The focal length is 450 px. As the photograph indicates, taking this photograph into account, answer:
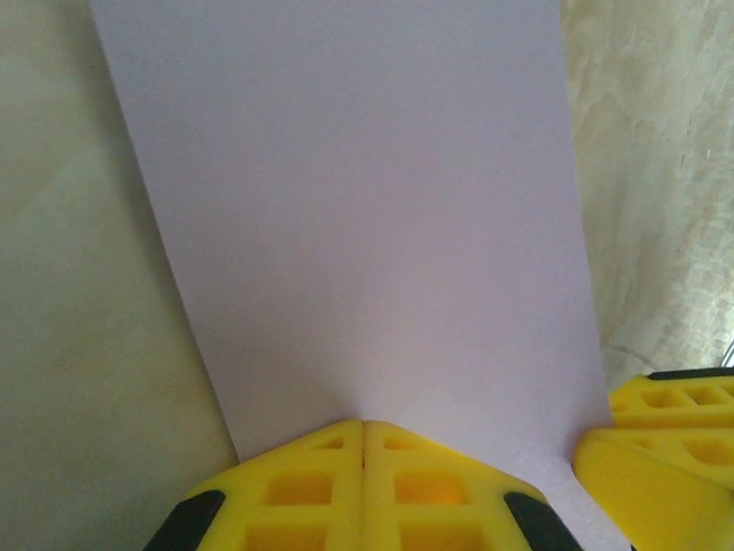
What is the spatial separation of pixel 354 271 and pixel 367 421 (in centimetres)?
3.1

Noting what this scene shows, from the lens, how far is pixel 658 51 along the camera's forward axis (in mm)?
154

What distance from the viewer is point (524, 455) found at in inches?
5.03

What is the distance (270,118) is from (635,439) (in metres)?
0.12

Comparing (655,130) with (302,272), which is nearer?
(302,272)

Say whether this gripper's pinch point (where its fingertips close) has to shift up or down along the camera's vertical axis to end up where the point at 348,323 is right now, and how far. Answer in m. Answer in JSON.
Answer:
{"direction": "up", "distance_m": 0.026}

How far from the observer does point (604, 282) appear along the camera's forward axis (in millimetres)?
167

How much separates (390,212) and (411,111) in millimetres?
19

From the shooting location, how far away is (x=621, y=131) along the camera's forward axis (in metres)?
0.15

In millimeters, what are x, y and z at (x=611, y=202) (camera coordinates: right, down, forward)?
(88, -27, 156)

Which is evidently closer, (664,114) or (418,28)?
(418,28)

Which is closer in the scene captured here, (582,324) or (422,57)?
(422,57)

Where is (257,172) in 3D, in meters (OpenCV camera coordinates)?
(-0.015, -0.016, 0.066)

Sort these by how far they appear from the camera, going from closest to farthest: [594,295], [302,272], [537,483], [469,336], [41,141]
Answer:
[41,141] → [302,272] → [469,336] → [537,483] → [594,295]

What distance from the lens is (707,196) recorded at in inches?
9.31

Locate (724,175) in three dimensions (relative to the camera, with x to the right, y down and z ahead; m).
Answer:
(0.204, -0.058, 0.250)

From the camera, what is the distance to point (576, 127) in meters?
0.13

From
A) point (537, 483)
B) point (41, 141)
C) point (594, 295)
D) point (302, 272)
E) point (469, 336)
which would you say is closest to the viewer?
point (41, 141)

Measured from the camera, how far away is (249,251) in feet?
0.23

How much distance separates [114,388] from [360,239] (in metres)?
0.04

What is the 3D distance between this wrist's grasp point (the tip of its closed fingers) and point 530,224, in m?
0.06

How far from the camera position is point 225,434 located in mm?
74

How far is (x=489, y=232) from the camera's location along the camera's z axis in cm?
10.1

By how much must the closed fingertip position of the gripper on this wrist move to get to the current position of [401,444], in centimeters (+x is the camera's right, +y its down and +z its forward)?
(0.7, -0.5, -1.3)

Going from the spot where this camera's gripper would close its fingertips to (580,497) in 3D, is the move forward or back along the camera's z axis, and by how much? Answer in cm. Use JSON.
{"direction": "forward", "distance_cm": 4.9}

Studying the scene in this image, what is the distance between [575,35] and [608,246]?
0.08 m

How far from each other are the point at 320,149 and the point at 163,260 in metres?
0.03
